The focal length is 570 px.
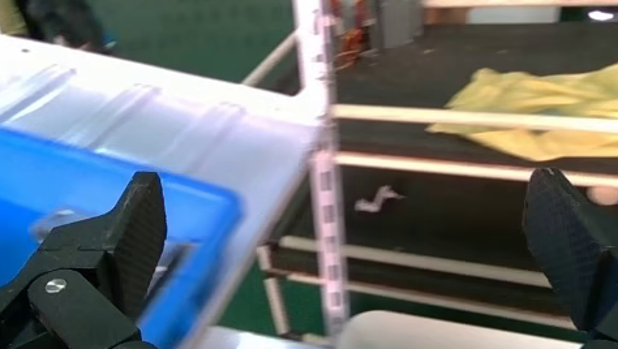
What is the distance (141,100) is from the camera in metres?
0.669

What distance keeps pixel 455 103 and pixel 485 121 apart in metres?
0.138

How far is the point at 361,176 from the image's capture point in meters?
1.681

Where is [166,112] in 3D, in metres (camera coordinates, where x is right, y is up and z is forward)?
(-0.163, 0.071, 0.648)

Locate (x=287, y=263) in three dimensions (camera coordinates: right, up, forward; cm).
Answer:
(-5.5, -22.8, 146.1)

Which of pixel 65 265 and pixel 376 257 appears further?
pixel 376 257

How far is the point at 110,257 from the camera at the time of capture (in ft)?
0.399

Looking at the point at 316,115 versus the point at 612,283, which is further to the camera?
the point at 316,115

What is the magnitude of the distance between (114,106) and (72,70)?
0.112m

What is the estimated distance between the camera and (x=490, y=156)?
3.541 ft

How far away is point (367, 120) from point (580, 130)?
1.369 ft

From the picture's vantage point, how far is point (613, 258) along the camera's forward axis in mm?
116

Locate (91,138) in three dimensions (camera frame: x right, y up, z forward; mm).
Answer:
(-233, 39, 608)

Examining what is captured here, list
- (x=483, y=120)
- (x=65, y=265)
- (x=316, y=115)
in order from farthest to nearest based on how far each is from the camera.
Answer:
(x=483, y=120)
(x=316, y=115)
(x=65, y=265)

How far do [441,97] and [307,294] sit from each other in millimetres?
749

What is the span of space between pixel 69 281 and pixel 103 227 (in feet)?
0.075

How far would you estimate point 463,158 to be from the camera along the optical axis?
3.587ft

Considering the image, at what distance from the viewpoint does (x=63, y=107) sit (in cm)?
65.8

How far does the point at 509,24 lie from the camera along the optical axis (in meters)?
1.604

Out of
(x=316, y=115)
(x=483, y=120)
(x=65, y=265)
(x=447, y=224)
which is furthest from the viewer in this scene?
(x=447, y=224)

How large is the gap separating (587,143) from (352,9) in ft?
2.342

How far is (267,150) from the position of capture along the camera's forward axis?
1.914 ft

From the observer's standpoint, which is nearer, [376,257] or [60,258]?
[60,258]
